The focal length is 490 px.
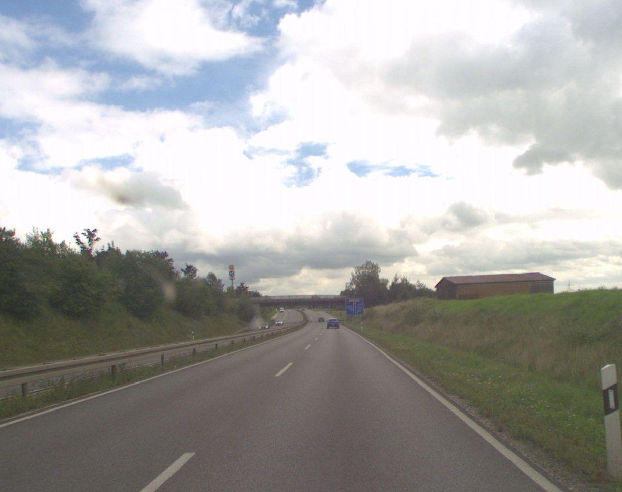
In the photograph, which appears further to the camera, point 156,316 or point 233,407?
point 156,316

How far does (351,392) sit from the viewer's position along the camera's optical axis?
32.4 feet

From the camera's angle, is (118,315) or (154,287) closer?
(118,315)

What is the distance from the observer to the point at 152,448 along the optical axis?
5786 mm

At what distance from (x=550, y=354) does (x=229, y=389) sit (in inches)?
382

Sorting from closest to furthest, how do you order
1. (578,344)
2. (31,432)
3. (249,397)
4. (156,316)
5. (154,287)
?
(31,432), (249,397), (578,344), (154,287), (156,316)

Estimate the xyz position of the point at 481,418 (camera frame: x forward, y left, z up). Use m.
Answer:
(7.10, -2.60, -2.59)

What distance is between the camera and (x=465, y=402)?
851cm

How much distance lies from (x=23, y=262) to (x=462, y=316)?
30.1 meters

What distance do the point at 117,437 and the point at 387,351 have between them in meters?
17.3

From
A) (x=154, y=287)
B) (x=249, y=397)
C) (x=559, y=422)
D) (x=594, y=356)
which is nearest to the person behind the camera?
(x=559, y=422)

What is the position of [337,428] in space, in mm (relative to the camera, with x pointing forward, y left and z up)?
(6618, -377, -2504)

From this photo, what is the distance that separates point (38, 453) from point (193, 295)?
74306mm

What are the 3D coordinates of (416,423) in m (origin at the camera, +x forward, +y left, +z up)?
(6.72, -1.52, -2.50)

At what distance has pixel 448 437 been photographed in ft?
19.2

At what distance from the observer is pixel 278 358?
757 inches

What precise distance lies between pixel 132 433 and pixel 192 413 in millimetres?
1487

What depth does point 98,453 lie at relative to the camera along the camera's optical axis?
5.72 metres

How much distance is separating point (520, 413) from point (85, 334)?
40983 mm

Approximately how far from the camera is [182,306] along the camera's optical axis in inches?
3003

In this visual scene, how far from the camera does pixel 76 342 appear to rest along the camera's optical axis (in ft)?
127

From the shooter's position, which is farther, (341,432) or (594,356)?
(594,356)

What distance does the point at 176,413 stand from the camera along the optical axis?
810cm
